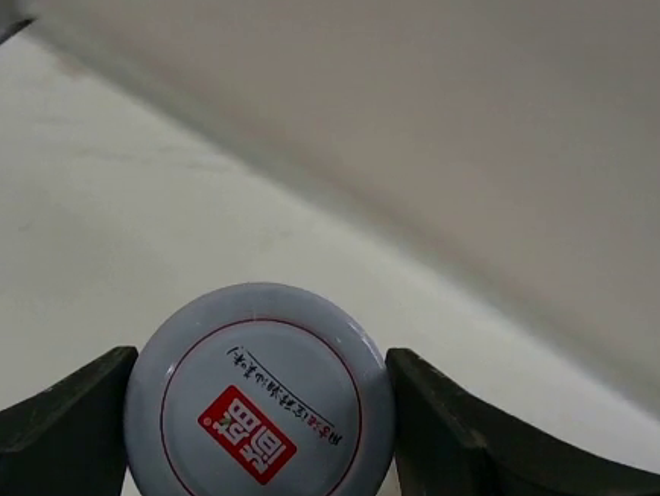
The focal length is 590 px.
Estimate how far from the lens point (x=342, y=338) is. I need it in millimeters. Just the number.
132

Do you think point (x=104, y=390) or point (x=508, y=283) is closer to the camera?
point (x=104, y=390)

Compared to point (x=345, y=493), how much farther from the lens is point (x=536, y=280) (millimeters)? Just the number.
471

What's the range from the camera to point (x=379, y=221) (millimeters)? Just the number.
608

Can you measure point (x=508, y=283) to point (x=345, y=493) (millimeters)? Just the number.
517

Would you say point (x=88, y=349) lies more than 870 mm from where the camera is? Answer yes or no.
No.

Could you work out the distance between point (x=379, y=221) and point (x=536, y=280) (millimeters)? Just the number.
163

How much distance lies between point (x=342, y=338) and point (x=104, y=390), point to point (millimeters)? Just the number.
52

